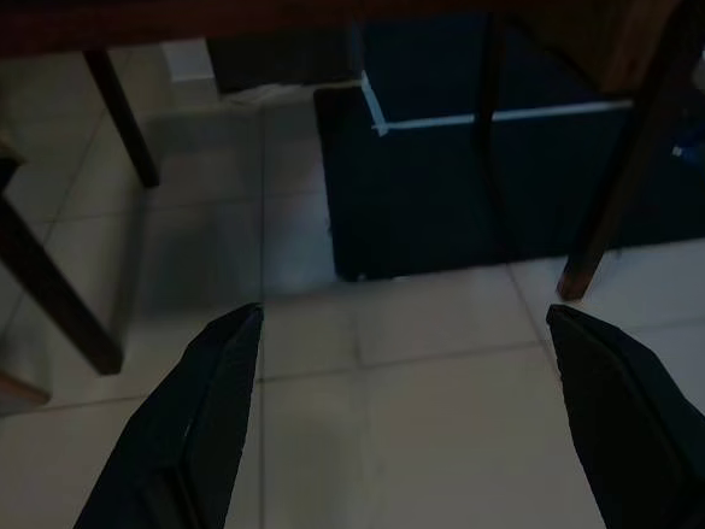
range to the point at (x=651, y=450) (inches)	2.9
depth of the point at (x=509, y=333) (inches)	36.7
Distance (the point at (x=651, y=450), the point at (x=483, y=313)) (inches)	36.1
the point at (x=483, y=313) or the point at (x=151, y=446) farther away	point at (x=483, y=313)
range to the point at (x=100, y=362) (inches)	35.1
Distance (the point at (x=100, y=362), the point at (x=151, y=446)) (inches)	37.0
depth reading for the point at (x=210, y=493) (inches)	3.0
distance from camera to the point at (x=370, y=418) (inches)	33.1
